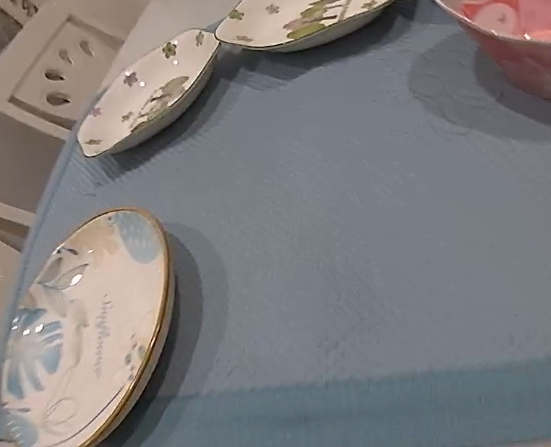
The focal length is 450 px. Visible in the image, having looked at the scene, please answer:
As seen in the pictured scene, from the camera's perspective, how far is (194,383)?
0.709 feet

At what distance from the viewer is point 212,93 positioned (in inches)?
15.20

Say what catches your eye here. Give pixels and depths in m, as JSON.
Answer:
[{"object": "pink bowl", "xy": [542, 18], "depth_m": 0.234}, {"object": "blue quilted cloth", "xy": [434, 213], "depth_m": 0.207}]

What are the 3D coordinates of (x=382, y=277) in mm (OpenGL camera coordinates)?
(49, -24, -200)

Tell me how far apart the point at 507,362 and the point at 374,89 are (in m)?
0.199

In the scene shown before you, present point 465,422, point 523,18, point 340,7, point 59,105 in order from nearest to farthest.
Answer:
point 465,422 < point 523,18 < point 340,7 < point 59,105

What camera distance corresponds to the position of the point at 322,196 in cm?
24.9

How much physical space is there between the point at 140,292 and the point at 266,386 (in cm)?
11.4

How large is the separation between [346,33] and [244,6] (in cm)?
14.2

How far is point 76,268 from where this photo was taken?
312 millimetres

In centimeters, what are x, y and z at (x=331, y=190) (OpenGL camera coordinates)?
(3.1, 1.9, -24.8)

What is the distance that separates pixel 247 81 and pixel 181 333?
22.7 centimetres

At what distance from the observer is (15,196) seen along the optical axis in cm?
98.4

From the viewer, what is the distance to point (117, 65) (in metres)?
0.635

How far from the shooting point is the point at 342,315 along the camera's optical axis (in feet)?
0.651

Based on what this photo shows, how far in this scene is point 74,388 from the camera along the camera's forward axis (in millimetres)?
256

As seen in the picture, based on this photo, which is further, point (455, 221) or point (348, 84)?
point (348, 84)

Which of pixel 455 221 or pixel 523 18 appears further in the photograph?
pixel 523 18
